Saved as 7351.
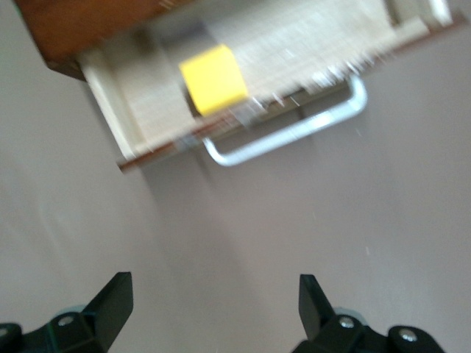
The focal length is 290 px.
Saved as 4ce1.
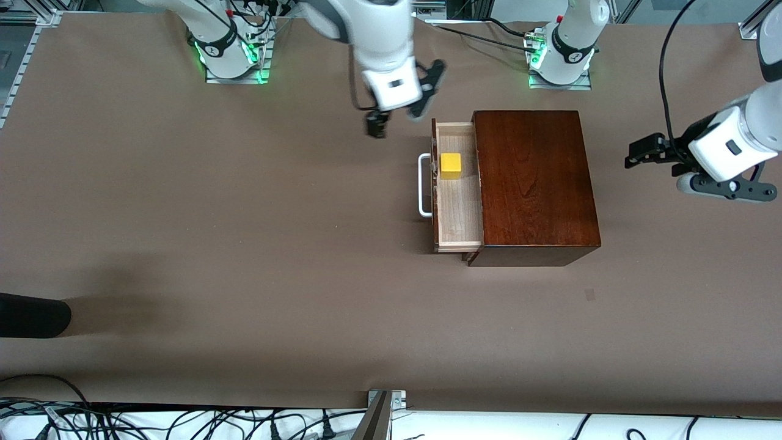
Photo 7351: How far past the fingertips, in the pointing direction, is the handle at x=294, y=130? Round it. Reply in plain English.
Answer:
Around 14 centimeters to go.
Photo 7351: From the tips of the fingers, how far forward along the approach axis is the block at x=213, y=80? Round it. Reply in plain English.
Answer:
Estimated 12 centimeters.
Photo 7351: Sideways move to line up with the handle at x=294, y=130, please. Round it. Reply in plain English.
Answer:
For the handle at x=294, y=130: 7 centimeters right.
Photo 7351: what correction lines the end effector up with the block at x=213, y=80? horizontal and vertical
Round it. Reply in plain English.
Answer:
The offset is 1 centimeter left and 14 centimeters up.
